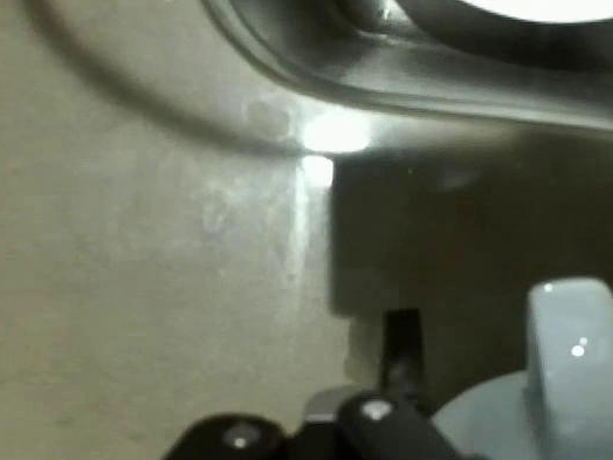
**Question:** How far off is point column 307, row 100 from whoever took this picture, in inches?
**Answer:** roughly 7.1 inches

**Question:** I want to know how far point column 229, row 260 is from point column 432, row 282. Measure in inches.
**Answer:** roughly 1.8 inches

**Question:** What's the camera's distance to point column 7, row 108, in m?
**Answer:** roughly 0.190 metres

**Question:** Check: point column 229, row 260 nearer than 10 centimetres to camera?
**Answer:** no

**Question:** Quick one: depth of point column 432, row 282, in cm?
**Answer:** roughly 18.5 centimetres

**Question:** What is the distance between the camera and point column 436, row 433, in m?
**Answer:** roughly 0.114 metres

